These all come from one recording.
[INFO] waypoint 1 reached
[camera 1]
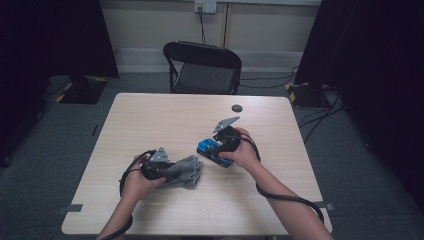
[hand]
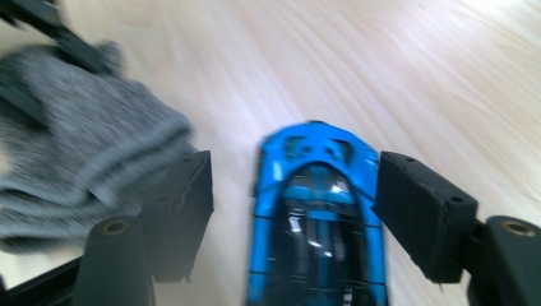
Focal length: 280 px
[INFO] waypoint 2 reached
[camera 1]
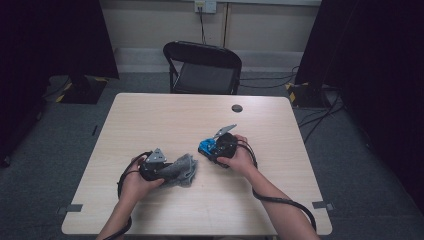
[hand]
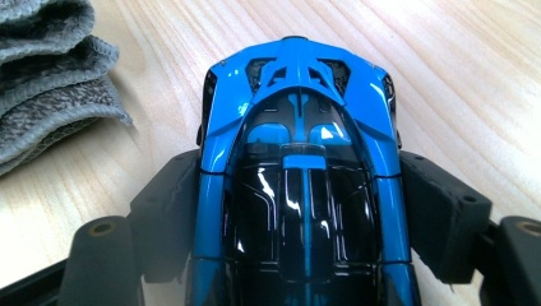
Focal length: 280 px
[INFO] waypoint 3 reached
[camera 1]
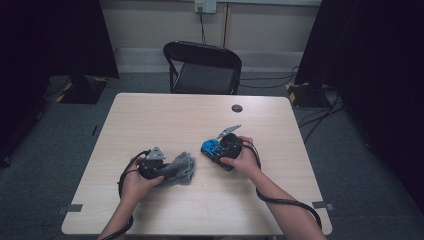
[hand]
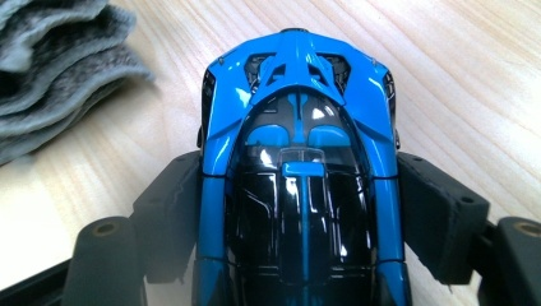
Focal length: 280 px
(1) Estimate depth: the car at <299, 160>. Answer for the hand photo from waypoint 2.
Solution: ~75 millimetres.
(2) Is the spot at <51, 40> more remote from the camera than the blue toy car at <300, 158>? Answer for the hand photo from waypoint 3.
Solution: Yes.
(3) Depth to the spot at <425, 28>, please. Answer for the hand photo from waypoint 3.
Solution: ~141 millimetres.
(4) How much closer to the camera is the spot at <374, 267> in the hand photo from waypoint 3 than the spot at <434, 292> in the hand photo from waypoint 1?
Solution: 67 millimetres.
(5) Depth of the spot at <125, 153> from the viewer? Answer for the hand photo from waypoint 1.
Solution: ~125 millimetres.
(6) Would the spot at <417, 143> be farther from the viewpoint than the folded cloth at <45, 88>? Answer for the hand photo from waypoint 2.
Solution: Yes.
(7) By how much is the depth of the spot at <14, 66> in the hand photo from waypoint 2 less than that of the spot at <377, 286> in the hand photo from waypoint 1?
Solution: 26 millimetres.
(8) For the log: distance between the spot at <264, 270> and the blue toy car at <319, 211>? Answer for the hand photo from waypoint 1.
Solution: ~36 millimetres.
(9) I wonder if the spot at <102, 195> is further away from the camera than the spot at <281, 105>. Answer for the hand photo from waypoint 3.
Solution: Yes.
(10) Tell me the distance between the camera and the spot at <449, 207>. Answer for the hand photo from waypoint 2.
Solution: ~64 millimetres.
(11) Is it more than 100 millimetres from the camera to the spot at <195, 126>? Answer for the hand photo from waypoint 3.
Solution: Yes.
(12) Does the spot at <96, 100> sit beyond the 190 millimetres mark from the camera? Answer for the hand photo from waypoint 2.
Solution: No.
